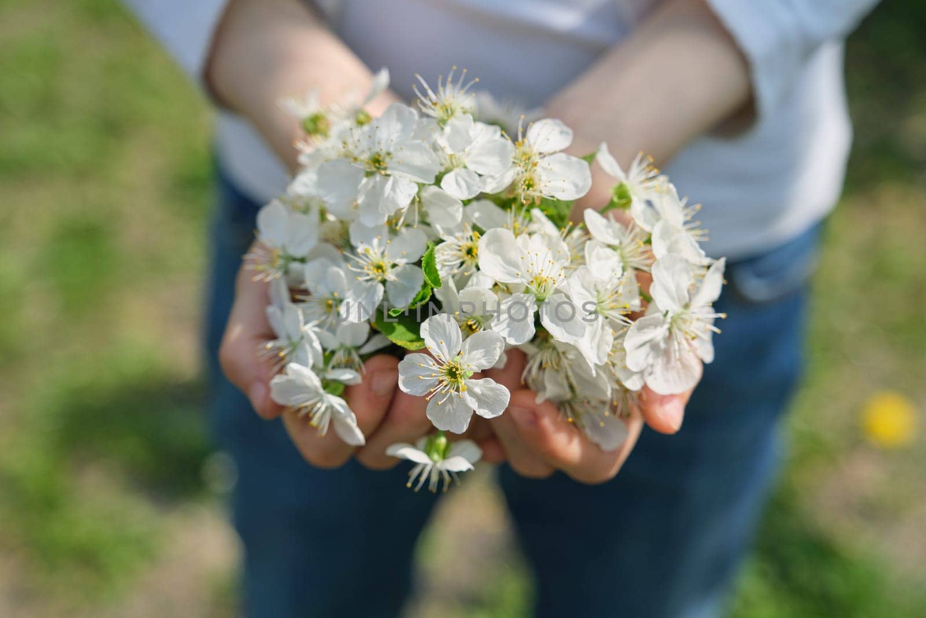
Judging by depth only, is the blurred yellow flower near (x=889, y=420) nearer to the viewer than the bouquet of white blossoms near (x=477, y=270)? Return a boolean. false
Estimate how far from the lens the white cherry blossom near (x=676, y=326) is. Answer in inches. 15.3 in
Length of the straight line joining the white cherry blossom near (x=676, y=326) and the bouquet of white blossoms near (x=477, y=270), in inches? 2.4 in
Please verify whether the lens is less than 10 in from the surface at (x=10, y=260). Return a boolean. false
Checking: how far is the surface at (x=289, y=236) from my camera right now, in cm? 40.2 cm
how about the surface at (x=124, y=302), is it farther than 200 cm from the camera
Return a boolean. false
